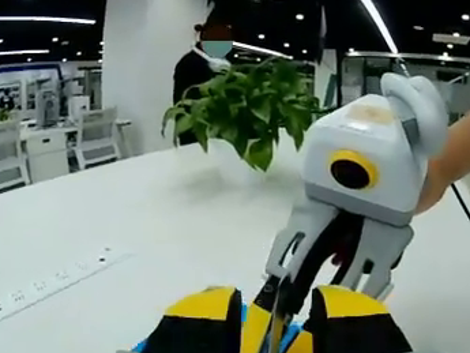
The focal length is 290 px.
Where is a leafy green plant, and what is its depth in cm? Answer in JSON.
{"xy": [248, 102], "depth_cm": 64.2}
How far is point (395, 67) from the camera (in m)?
5.247
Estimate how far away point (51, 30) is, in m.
3.801
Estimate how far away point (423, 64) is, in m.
5.130
